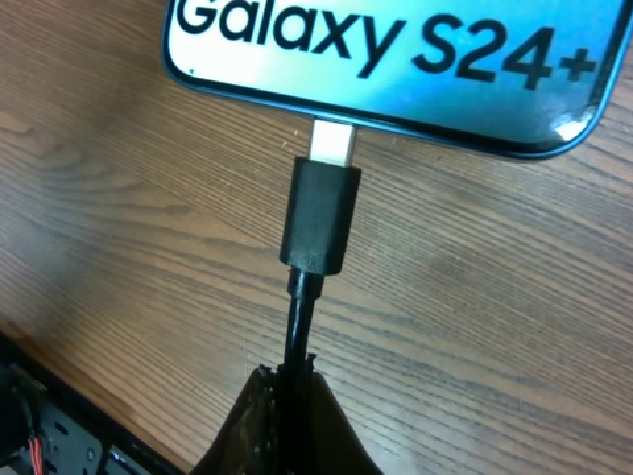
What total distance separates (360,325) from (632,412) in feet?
0.500

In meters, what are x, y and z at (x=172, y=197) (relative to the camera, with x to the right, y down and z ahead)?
(-0.111, -0.031, 0.324)

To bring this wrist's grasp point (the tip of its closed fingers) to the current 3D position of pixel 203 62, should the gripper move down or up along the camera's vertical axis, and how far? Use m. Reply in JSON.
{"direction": "up", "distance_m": 0.066}

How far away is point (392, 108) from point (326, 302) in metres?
0.229

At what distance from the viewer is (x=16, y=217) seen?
0.387m

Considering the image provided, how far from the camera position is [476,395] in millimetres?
261

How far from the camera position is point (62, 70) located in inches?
13.79

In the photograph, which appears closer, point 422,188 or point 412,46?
point 412,46

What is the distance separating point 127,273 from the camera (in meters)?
0.346

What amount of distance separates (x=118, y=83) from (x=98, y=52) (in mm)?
33

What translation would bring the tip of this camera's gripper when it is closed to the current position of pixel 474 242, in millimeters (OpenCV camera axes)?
(96, -32, 159)

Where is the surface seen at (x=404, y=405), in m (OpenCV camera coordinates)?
(0.056, 0.108, 0.277)

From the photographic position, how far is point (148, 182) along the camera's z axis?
0.330 m

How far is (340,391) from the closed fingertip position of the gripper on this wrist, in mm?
209

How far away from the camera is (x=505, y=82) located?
63mm

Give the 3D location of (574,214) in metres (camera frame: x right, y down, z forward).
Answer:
(0.139, -0.012, 0.235)

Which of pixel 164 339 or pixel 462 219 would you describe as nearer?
pixel 462 219

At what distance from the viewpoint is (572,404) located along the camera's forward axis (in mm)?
244

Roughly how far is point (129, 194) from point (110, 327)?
0.385ft

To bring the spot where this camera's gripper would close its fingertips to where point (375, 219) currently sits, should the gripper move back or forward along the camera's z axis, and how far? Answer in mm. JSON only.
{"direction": "forward", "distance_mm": 177}

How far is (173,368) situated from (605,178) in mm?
319

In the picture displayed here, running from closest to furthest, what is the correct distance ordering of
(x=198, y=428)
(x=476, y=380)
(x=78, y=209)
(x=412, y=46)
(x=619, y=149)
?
(x=412, y=46), (x=619, y=149), (x=476, y=380), (x=198, y=428), (x=78, y=209)

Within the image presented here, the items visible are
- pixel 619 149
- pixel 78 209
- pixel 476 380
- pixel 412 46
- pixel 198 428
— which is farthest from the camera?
pixel 78 209

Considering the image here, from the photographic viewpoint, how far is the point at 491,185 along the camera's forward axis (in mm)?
248

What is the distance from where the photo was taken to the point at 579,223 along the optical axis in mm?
235

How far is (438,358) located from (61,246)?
326mm
